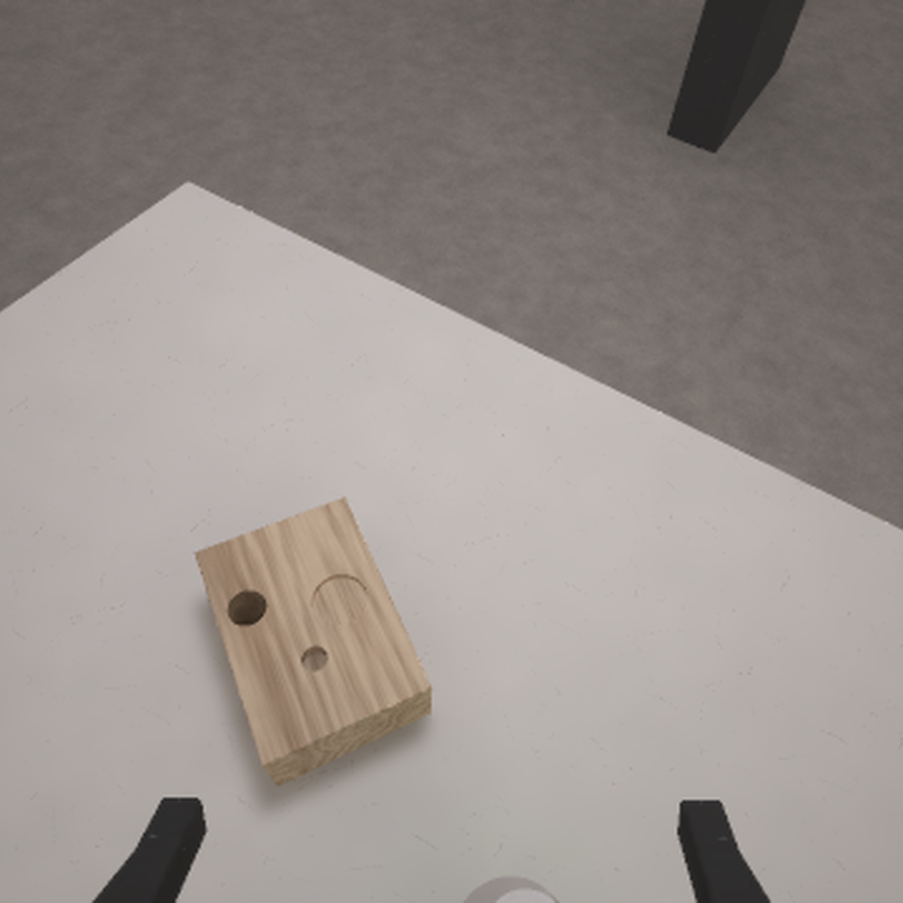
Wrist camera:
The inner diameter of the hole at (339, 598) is 3 cm.
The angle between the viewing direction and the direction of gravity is 35°.
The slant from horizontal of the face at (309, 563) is 0°.
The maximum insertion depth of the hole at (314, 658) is 1 cm.
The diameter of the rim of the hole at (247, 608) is 2 cm.
